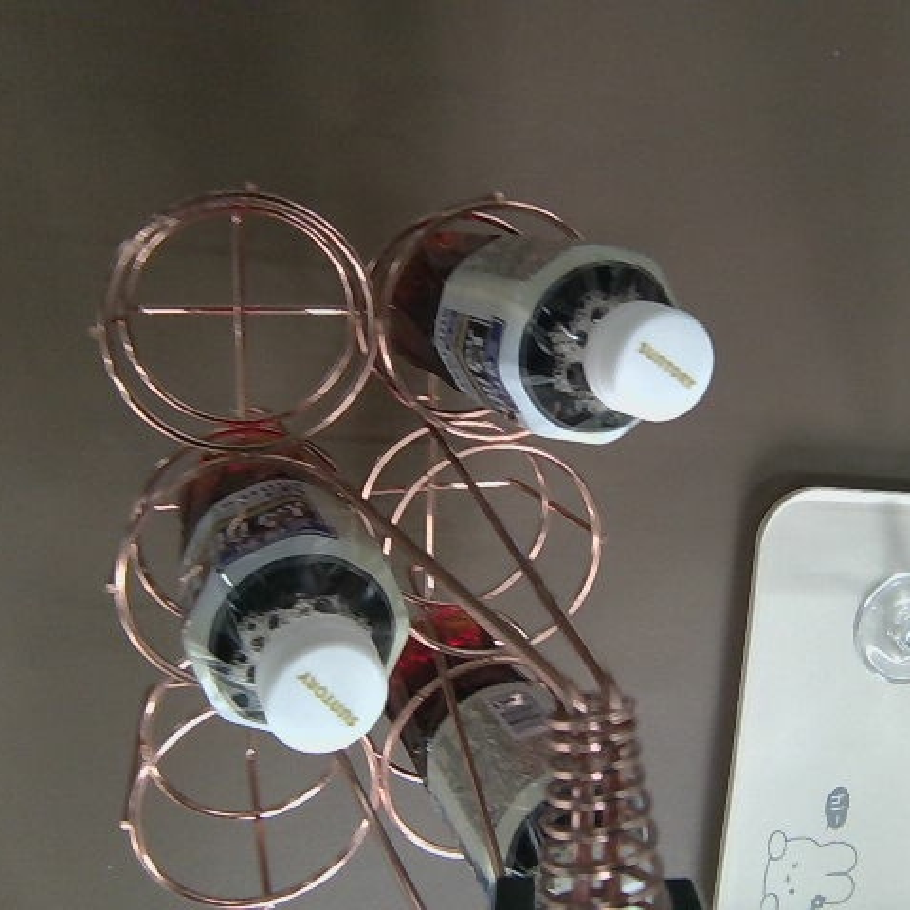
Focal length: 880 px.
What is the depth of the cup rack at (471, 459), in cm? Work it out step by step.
Physical size ~ 25.5 cm
Edge pixels: (116, 566), (601, 538)
Size in the image = sqrt((601 - 116)**2 + (566 - 538)**2) = 486 px
Depth = focal length * physical size / size in the image = 880 * 25.5 / 486 = 46.2 cm
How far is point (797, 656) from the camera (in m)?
0.532
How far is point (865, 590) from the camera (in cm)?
53.4
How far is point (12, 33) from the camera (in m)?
0.409
